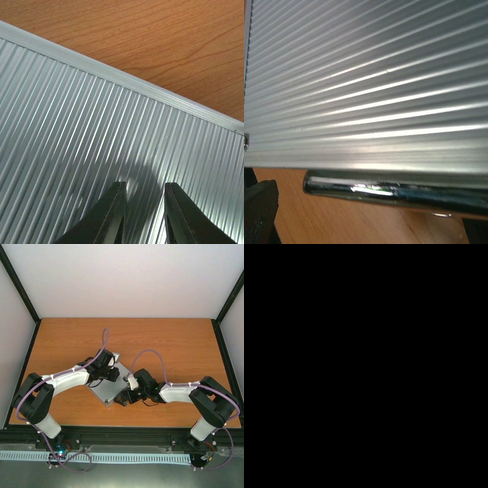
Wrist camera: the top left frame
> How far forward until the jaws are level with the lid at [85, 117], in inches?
Around 1.0 inches to go.
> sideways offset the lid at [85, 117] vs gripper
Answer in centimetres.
Roughly 3.3 centimetres left for the lid at [85, 117].
